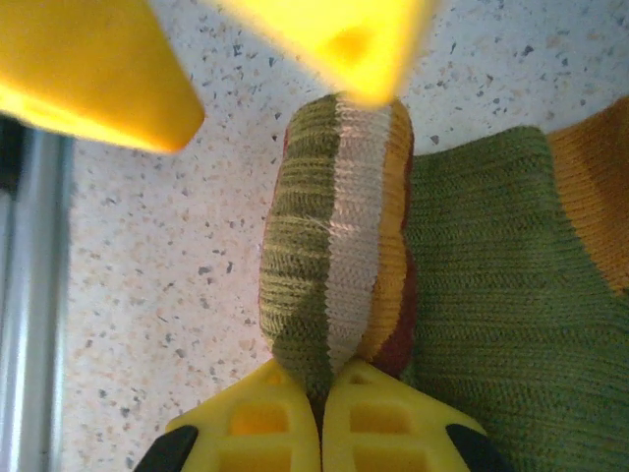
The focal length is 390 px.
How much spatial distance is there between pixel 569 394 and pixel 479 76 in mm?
88

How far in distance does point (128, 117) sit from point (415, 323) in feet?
0.27

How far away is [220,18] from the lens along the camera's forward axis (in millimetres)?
156

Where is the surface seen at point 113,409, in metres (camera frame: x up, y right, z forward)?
(-0.061, -0.073, 0.138)

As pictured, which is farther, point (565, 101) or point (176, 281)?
point (176, 281)

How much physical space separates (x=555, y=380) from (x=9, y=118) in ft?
0.81

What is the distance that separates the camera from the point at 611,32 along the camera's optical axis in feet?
0.34

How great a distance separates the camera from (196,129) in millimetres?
97

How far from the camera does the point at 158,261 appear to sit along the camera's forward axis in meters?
0.14

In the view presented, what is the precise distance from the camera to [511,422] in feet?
0.26

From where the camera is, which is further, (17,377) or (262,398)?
(17,377)

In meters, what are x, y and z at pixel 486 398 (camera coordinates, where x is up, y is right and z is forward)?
(-0.035, 0.037, 0.084)

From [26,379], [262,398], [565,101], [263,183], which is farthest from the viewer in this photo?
[26,379]

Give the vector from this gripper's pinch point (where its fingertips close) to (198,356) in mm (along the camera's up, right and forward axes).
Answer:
(-5, -41, 37)

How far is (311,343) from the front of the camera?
0.08 m

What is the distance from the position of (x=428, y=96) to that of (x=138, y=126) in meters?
0.08

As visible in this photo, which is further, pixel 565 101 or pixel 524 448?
pixel 565 101

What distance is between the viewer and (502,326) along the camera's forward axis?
0.09 metres

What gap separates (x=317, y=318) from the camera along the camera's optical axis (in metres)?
0.08

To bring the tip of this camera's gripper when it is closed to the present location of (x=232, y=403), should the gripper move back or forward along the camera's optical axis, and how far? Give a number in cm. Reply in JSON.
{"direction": "back", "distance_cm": 2.3}

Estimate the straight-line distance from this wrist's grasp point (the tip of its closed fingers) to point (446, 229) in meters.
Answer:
0.05

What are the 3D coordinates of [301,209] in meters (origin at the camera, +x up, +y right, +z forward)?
(0.006, -0.003, 0.080)

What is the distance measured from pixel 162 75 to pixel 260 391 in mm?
74

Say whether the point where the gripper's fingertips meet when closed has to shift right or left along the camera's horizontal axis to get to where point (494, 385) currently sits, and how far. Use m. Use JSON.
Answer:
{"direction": "right", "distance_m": 0.038}

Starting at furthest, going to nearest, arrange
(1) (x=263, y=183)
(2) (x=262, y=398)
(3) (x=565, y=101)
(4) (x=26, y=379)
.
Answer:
(4) (x=26, y=379)
(1) (x=263, y=183)
(3) (x=565, y=101)
(2) (x=262, y=398)

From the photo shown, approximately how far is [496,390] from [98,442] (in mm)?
136

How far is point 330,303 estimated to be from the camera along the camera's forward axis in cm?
7.8
